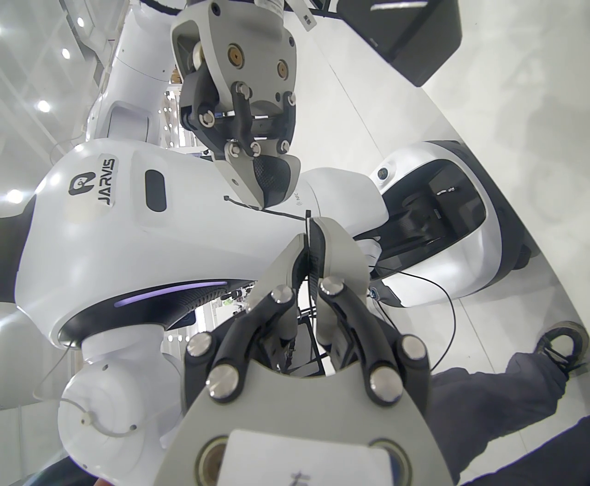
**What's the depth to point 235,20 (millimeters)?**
Approximately 106 mm.

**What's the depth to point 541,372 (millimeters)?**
Approximately 522 mm.

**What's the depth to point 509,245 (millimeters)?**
Approximately 636 mm.

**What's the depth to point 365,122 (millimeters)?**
Approximately 1388 mm.

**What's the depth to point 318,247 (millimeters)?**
Approximately 108 mm.

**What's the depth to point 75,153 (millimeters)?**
Approximately 261 mm.

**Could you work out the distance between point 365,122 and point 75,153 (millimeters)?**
It's about 1454 mm.

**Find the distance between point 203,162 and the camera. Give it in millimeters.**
Roughly 370 mm from the viewpoint.

